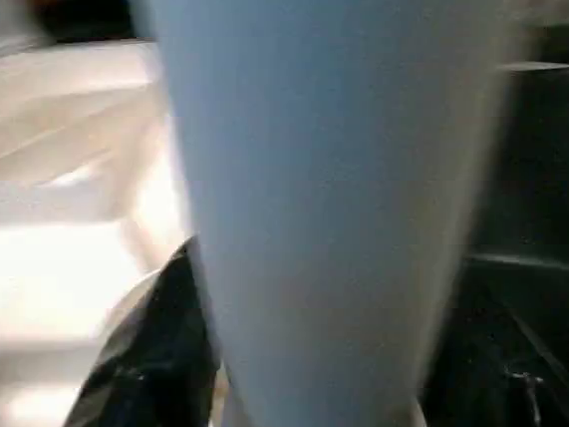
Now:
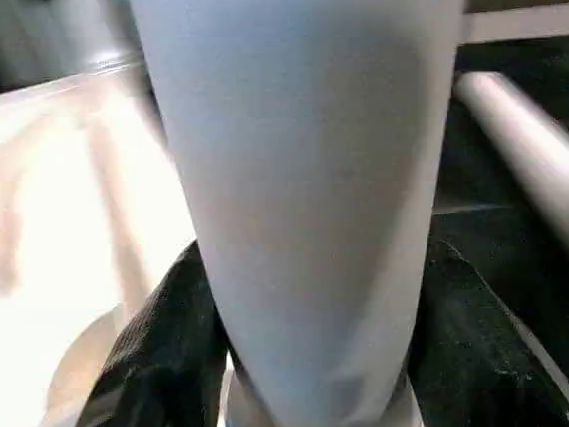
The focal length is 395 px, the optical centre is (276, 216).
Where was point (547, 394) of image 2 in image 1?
on the gripper
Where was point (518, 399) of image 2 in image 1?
on the gripper
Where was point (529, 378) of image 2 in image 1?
on the gripper
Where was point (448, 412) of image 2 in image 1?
on the gripper
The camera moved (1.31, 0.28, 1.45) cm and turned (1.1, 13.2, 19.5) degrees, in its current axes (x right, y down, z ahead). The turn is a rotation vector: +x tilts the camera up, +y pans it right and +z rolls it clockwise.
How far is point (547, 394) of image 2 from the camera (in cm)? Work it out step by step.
In image 1: it moves with the camera, so can't triangulate
Depth by eye ~ 5.3 cm
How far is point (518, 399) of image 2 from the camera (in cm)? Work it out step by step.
In image 1: it moves with the camera, so can't triangulate
Depth by eye ~ 5.4 cm
